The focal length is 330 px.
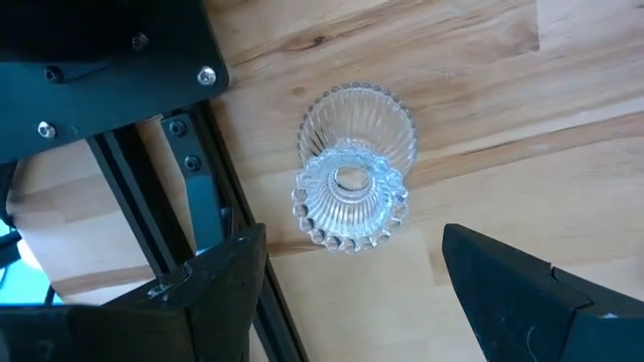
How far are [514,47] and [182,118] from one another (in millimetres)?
180

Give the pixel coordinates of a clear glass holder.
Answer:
(352, 191)

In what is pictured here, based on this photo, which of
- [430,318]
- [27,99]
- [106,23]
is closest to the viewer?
[106,23]

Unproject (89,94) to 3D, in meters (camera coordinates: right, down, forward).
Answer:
(-0.128, -0.049, 0.175)

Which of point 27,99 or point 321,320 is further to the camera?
point 321,320

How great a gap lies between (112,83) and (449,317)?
0.264 metres

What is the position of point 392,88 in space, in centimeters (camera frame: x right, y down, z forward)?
(3.9, -5.3, 18.3)

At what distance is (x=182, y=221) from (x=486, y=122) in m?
0.202

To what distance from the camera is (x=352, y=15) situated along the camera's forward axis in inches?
6.74

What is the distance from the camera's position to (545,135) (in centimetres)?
18.5

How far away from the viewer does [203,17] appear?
15.7cm

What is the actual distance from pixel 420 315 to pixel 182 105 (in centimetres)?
21.4

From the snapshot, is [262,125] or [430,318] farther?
[430,318]

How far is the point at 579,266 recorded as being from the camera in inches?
8.43

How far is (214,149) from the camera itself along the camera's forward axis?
191mm

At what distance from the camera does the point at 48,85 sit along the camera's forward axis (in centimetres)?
17.5

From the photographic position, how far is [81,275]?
0.834 feet

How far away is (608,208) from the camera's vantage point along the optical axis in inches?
7.76
